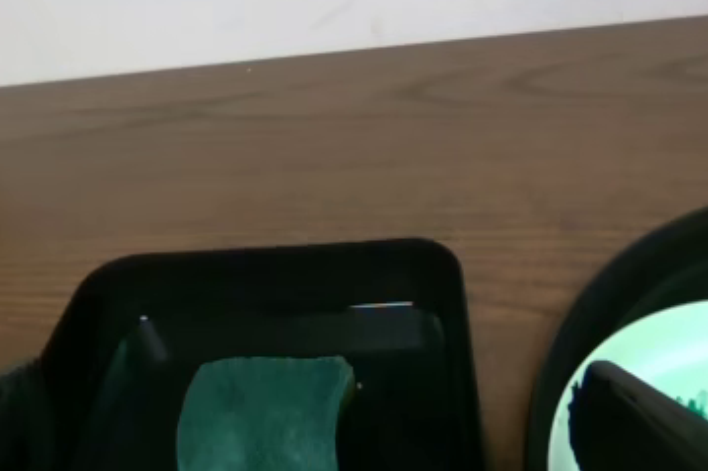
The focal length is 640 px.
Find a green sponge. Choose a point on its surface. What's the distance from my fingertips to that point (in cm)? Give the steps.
Where the fingertips would meet: pixel (305, 395), depth ≈ 9.5 cm
Green sponge: pixel (257, 462), depth ≈ 23.6 cm
Ahead = object depth − fingertip depth = 23.6 − 9.5 = 14.1 cm
Right of the fingertips ≈ -1.9 cm
Down from the fingertips ≈ 7.5 cm
Total distance = √(ahead² + right² + down²) = √(14.1² + (-1.9)² + 7.5²) = 16.1 cm
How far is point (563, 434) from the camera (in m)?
0.233
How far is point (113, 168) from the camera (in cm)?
50.2
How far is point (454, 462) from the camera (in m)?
0.252
